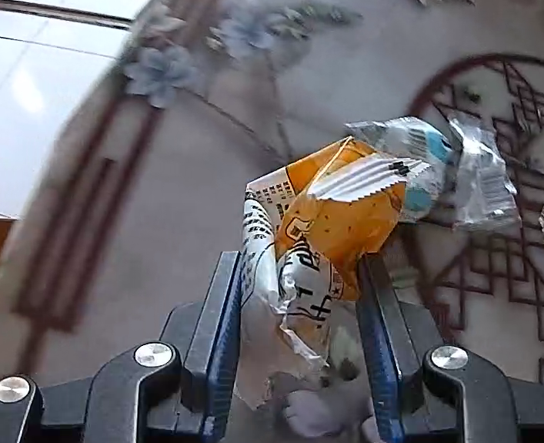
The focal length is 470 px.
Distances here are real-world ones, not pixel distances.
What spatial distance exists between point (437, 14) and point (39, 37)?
4.393 ft

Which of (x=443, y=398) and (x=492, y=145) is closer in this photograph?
(x=443, y=398)

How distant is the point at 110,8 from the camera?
144.2cm

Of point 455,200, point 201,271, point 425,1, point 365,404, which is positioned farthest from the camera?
point 425,1

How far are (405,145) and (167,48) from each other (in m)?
0.209

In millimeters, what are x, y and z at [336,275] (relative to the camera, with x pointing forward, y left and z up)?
(113, -15, -13)

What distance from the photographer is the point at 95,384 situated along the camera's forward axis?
0.248ft

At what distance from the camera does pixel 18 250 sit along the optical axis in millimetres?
272

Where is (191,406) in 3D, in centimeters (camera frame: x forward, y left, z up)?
(7.7, 1.4, -3.2)

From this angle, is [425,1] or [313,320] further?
[425,1]

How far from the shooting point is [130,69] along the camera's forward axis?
352 millimetres

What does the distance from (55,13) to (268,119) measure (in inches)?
56.23

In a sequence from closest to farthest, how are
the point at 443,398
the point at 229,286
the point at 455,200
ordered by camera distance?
the point at 443,398 < the point at 229,286 < the point at 455,200

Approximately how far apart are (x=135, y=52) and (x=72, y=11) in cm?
132.4

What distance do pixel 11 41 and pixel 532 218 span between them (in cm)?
154.6

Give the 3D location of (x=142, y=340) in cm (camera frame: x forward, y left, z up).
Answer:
(26.1, 7.4, -7.0)

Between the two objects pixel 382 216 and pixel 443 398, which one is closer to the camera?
pixel 443 398

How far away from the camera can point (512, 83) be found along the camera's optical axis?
421mm

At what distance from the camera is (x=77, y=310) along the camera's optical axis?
0.261 meters

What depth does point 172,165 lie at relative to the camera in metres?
0.318

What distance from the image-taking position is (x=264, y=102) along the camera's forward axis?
1.170ft

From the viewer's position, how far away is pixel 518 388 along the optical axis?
7.5 centimetres
